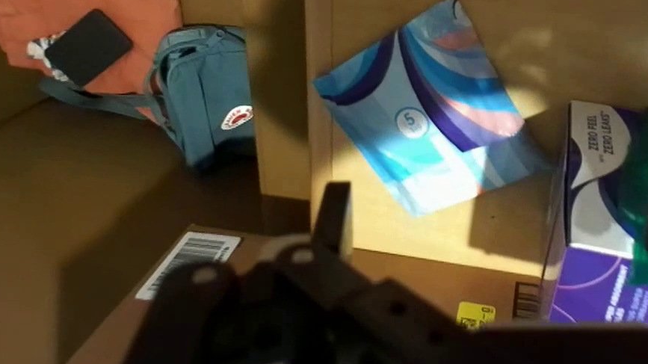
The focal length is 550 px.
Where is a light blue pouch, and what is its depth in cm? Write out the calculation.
Location: (415, 97)
Opposite edges: (383, 37), (472, 198)
Size in pixels = √((472 - 383)² + (198 - 37)²) = 184 px
True size ≈ 12.8 cm
Depth = focal length × true size / size in pixels = 550 × 12.8 / 184 = 38.3 cm
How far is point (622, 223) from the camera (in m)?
0.235
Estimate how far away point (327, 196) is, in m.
0.145
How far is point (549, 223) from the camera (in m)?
0.358
